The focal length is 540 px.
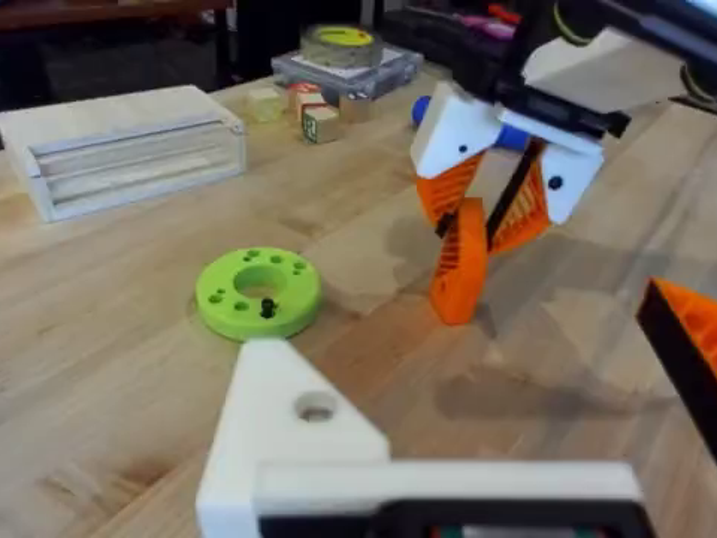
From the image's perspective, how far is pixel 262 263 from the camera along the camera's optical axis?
0.414m

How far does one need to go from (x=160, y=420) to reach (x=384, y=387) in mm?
136

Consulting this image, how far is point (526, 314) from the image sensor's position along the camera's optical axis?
42.1 centimetres

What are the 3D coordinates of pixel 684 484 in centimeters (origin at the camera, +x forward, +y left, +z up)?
(31.3, -19.5, -12.9)

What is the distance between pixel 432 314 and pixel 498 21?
622 mm

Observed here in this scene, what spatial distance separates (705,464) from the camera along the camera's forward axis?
0.325 metres

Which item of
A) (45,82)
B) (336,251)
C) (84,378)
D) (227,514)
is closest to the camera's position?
(227,514)

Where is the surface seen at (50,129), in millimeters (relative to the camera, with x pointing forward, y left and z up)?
(483, 264, 120)

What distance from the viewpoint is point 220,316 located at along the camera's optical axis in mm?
369

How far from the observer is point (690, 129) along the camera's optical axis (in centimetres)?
76.9

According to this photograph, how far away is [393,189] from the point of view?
55.7 cm

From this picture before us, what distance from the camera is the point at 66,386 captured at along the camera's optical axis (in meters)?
0.339

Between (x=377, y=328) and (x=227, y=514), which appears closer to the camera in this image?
(x=227, y=514)

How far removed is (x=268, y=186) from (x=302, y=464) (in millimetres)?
463

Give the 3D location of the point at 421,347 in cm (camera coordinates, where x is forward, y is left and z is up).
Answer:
(38.5, -4.6, -5.6)

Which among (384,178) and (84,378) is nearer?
(84,378)

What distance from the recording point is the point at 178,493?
0.949 ft

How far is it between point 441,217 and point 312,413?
0.278m

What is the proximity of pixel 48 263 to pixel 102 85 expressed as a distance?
2.853m

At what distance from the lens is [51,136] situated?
474mm

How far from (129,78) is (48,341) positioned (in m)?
3.020

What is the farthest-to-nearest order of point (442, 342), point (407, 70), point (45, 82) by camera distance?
point (45, 82)
point (407, 70)
point (442, 342)

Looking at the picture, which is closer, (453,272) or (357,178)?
(453,272)
